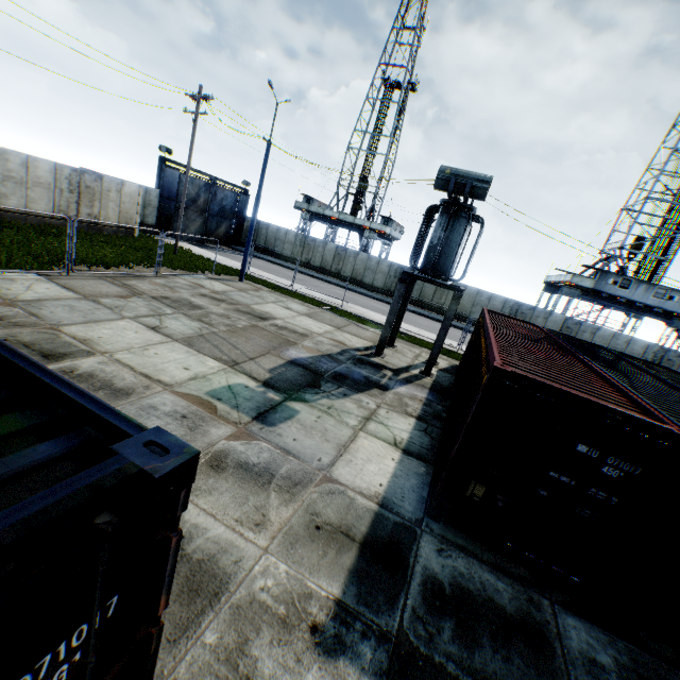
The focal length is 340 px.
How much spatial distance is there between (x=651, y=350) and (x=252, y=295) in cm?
3100

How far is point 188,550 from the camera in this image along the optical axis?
14.0 feet

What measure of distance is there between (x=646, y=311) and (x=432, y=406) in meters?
36.8

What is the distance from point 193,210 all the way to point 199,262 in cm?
1254

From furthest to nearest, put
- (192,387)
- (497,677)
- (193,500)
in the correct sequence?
(192,387) > (193,500) > (497,677)

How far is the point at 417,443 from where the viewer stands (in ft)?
27.6

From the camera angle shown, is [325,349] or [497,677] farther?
[325,349]

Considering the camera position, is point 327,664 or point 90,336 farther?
point 90,336

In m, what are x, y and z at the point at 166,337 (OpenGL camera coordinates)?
(-5.13, 0.08, -10.05)

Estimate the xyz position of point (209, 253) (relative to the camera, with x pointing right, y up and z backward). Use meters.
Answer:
(-10.58, 7.04, -27.62)

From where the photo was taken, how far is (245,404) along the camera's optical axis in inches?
309

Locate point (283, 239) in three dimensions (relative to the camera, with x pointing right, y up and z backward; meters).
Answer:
(-6.27, 11.08, -37.53)

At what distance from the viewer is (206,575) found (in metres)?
4.06

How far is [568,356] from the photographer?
9.45m

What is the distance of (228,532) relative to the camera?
4.66 meters

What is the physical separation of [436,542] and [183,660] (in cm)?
386

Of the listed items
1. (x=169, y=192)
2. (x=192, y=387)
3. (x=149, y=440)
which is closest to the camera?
(x=149, y=440)

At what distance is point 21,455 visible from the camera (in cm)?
147

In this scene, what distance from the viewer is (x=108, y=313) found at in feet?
34.3

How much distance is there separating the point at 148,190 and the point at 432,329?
80.3 ft

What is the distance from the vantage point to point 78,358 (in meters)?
7.64

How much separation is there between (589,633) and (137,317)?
1266 cm

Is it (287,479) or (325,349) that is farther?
(325,349)
